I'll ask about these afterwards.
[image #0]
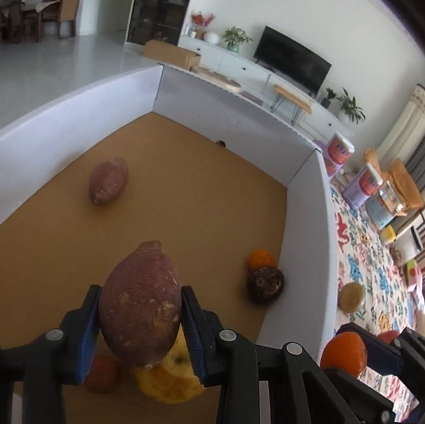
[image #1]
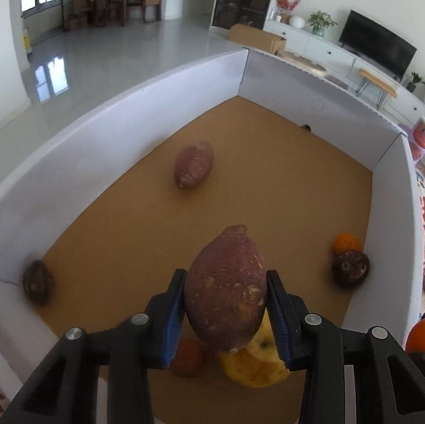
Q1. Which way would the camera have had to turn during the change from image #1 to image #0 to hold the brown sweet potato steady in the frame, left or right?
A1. left

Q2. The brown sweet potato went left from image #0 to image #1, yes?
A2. no

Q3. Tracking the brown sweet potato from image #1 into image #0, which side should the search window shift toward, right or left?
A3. left

